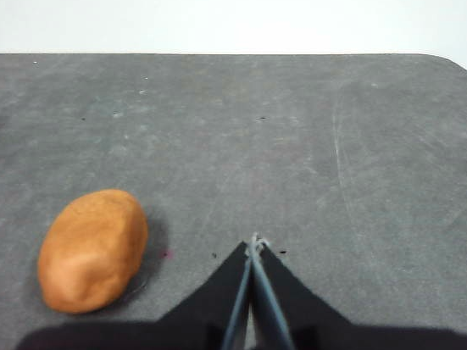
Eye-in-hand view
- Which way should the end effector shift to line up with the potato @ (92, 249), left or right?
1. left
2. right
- 1
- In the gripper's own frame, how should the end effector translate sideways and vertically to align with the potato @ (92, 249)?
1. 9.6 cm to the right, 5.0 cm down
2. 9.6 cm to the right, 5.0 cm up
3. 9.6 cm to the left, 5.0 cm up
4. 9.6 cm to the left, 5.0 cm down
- 4
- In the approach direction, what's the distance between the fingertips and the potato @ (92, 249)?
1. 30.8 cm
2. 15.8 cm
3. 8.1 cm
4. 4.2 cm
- 3
